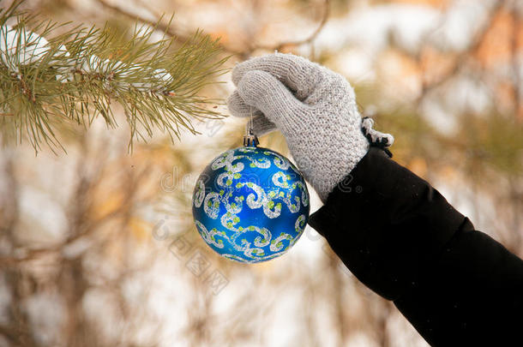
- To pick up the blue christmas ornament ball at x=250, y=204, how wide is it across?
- 78 mm
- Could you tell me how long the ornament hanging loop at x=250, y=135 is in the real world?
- Estimated 29 mm.
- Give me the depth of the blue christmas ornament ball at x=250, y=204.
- I'd say 349 mm.
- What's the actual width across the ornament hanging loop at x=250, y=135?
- Probably around 9 mm.
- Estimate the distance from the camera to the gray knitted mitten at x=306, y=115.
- The depth is 371 mm.
